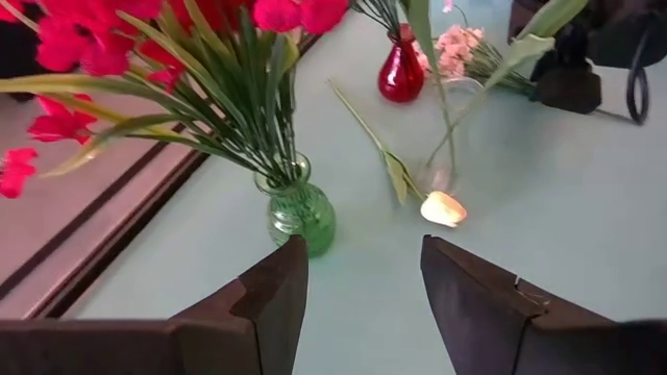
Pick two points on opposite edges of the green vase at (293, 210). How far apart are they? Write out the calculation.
Physical span ~ 6.4 cm
Opposite edges: (268, 223), (325, 196)
Apparent span = sqrt((325 - 268)**2 + (223 - 196)**2) = 63 px
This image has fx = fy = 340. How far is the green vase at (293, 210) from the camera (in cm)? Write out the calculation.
Distance from the camera = focal length * physical span / apparent span = 340 * 6.4 / 63 = 34.5 cm
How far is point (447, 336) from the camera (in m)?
0.088
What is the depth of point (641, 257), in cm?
35.1
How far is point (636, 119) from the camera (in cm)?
44.5
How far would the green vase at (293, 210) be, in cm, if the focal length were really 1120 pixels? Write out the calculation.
Distance from the camera = focal length * physical span / apparent span = 1120 * 6.4 / 63 = 113.8 cm
